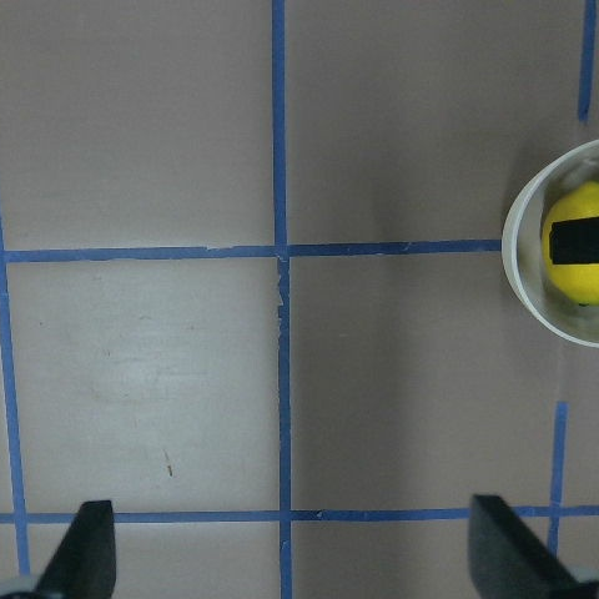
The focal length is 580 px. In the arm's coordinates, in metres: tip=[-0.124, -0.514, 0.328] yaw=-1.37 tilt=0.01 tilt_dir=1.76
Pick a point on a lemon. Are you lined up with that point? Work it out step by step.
Lemon: at (587, 283)
Spot straight below the gripper: (265, 324)
Offset right in the picture ≈ 0.240 m
Offset up in the picture ≈ 0.035 m
Picture right, in the arm's axes = (cos(yaw), sin(yaw)) = (cos(-1.37), sin(-1.37)) = (0.199, -0.980)
Picture up, in the arm's axes = (-sin(yaw), cos(yaw)) = (0.980, 0.199)
Move = offset right × picture right + offset up × picture up = 0.240 × (0.199, -0.980) + 0.035 × (0.980, 0.199) = (0.082, -0.228) m
New position = tip + move = (-0.124, -0.514) + (0.082, -0.228) = (-0.042, -0.742) m
Length of the move = √(0.082² + (-0.228)²) = 0.242 m
Lined up (within 0.02 m)? 0.242 ≥ 0.02, so no
